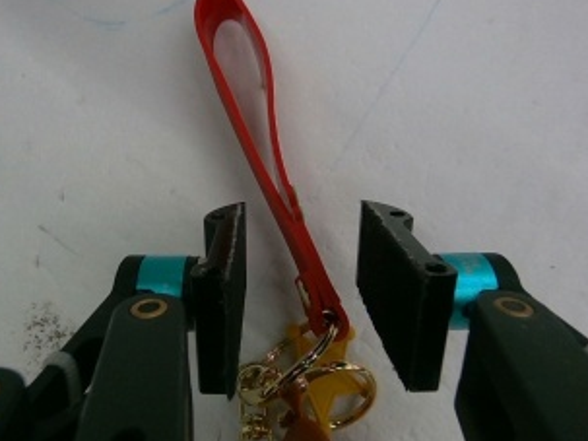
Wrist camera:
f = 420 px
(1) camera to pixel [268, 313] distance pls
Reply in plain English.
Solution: 4.7 inches, roughly.
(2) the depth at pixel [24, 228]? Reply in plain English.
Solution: Maybe 4.7 inches.
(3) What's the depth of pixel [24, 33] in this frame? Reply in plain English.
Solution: Around 5.1 inches.
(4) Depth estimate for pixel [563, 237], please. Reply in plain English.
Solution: Close to 5.2 inches.
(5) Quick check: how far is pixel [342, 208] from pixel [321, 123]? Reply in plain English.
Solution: Best guess: 1.1 inches.
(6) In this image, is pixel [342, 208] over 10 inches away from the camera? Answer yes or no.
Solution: No
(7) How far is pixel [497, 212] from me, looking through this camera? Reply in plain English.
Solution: It's about 5.2 inches away.
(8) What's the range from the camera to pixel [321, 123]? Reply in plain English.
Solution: Close to 5.2 inches.
